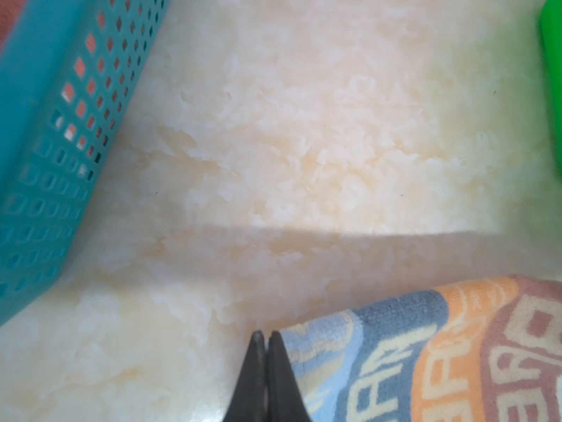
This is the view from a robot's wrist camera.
Estimate the distance from the camera to pixel (533, 131). (Unit: cm) around 24.1 cm
Estimate the distance from the camera to pixel (154, 309). (Unit: cm) around 14.8 cm
Estimate the distance from the camera to pixel (206, 216). (Unit: cm) around 16.2 cm
Estimate the distance from the camera to pixel (116, 37). (Unit: cm) around 10.6 cm
Estimate the distance from the camera to pixel (412, 45). (Unit: cm) around 22.1 cm
